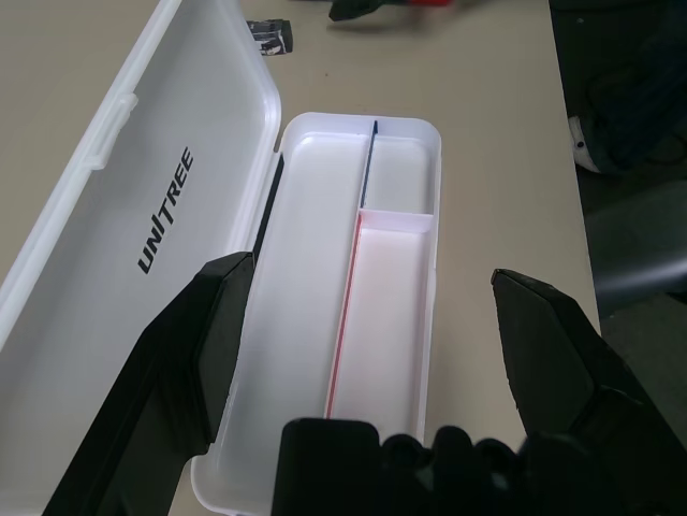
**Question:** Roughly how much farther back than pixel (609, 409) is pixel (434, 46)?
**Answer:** Around 0.206 m

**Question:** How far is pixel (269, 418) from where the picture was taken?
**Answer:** Around 0.176 m

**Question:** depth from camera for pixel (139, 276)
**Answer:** Around 0.149 m

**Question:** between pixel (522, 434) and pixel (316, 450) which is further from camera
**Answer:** Pixel (522, 434)

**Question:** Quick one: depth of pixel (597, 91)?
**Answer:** Around 1.288 m

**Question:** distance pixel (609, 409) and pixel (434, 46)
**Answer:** Around 0.267 m

